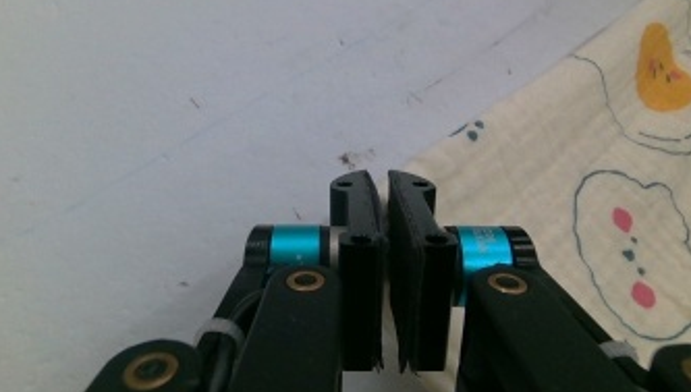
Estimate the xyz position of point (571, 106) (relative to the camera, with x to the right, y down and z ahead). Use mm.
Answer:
(88, -35, 176)

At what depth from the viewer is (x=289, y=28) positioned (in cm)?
18.3

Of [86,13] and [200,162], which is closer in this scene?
[200,162]

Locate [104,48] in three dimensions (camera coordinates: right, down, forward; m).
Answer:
(-0.090, -0.055, 0.163)

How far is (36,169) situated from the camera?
0.134 metres

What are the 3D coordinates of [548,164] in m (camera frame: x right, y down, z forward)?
(0.074, -0.011, 0.165)

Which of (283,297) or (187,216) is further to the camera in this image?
(187,216)

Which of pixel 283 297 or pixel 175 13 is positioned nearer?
pixel 283 297

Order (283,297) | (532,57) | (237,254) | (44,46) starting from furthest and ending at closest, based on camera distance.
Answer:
(532,57), (44,46), (237,254), (283,297)

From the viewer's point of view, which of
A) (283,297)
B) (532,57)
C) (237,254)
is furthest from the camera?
(532,57)

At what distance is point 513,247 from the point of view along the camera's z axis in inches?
3.25

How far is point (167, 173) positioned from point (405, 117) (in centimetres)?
8.6

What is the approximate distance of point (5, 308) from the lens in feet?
0.370

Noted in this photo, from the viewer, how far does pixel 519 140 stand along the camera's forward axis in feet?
0.537

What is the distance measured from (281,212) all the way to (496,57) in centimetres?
11.9

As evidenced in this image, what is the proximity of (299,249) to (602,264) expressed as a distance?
4.02 inches

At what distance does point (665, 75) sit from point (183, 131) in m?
0.204

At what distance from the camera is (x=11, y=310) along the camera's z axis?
0.113 m

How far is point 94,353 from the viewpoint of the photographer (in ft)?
0.364

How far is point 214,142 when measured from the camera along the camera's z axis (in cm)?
14.8

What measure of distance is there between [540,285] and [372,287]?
0.090 ft

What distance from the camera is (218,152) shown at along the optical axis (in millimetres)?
147

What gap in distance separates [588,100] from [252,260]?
15.8 cm
